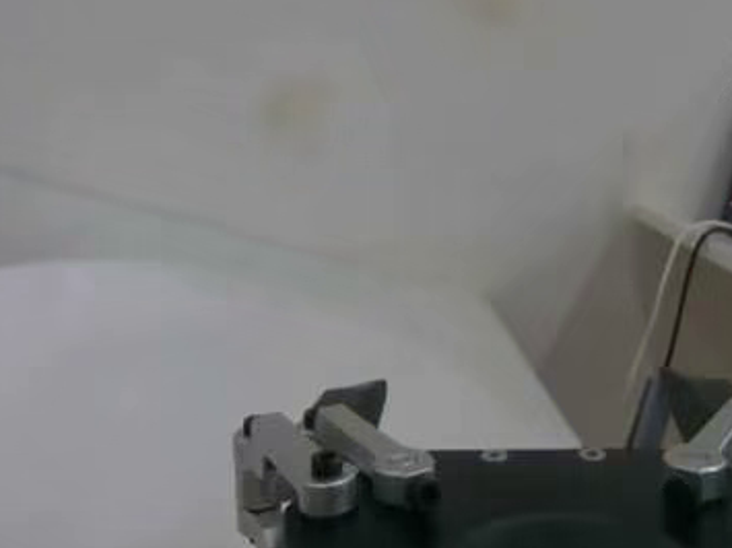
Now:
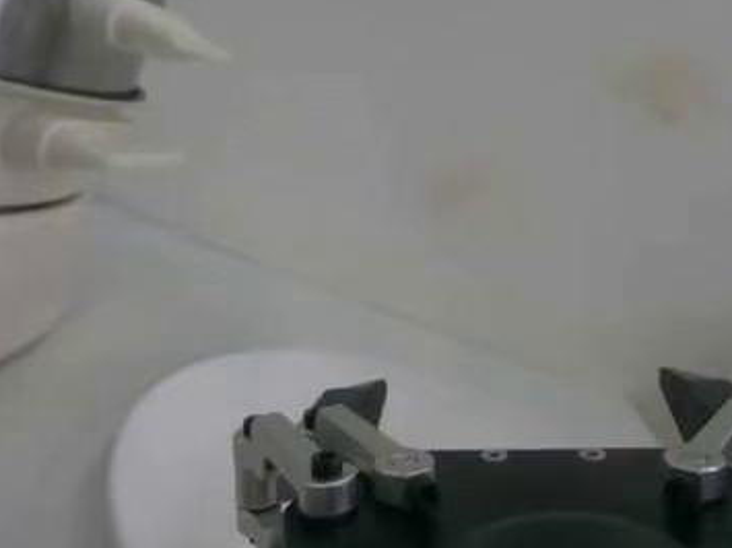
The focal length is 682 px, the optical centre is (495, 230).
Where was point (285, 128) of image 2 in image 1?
[95, 51]
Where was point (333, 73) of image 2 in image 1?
out of view
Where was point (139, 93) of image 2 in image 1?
out of view
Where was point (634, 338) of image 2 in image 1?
[481, 238]
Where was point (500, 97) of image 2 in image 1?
[320, 7]
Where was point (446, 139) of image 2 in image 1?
[270, 52]
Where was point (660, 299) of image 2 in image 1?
[503, 198]
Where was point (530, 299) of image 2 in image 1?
[375, 208]
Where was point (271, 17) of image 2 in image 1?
out of view
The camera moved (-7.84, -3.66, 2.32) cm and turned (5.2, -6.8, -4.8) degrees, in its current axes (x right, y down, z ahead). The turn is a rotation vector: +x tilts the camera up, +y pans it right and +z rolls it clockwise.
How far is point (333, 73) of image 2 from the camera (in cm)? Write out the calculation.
Match in image 1: out of view, so can't triangulate
Depth by eye ≈ 65.1 cm
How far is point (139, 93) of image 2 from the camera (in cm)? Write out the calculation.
Match in image 1: out of view, so can't triangulate
Depth by eye ≈ 37.6 cm
